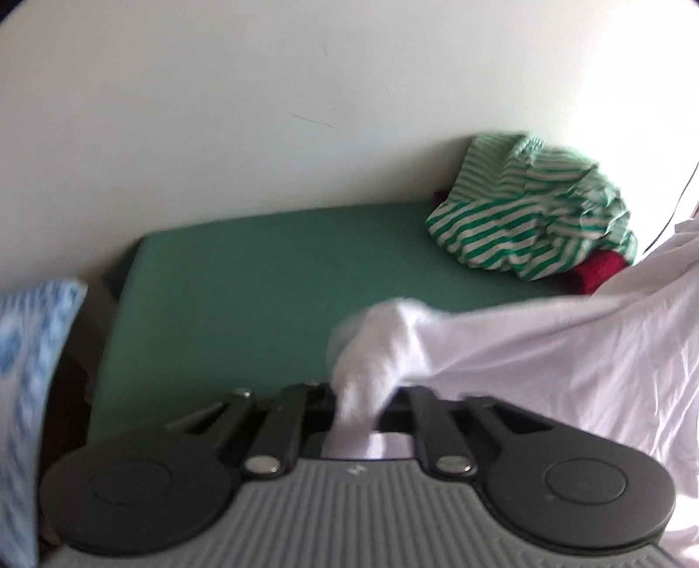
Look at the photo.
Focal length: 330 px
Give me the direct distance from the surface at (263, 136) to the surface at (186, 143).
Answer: The distance of the surface at (263, 136) from the surface at (186, 143) is about 9.8 cm.
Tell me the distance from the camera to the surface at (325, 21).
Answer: The surface at (325, 21) is at a depth of 26.6 cm.
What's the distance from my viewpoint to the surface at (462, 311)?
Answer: From the lens, the surface at (462, 311) is about 33.0 cm away.
